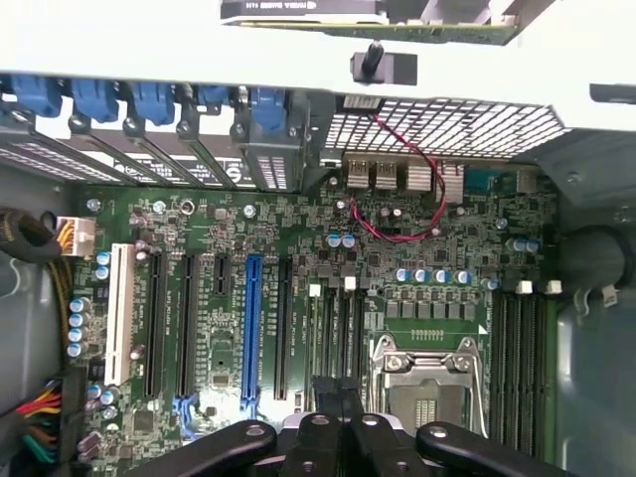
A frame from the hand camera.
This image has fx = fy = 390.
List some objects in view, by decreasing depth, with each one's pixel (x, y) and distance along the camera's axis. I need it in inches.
- black memory slot: [539, 424]; 10.4 in
- black memory slot: [498, 347]; 10.4 in
- black memory slot: [526, 431]; 10.3 in
- black memory slot: [514, 303]; 10.3 in
- black memory slot: [357, 360]; 10.2 in
- black memory slot: [327, 340]; 10.2 in
- black memory slot: [345, 301]; 10.2 in
- green motherboard: [241, 298]; 10.1 in
- black memory slot: [284, 318]; 10.1 in
- black expansion slot: [222, 261]; 9.9 in
- blue expansion slot: [253, 280]; 9.8 in
- black memory slot: [187, 338]; 9.7 in
- black memory slot: [156, 306]; 9.6 in
- white expansion slot: [121, 283]; 9.4 in
- multicolored cable bundle: [41, 415]; 8.6 in
- blue plastic clip: [206, 95]; 5.6 in
- blue plastic clip: [268, 111]; 5.5 in
- blue plastic clip: [154, 102]; 5.4 in
- blue plastic clip: [42, 95]; 5.3 in
- blue plastic clip: [95, 99]; 5.3 in

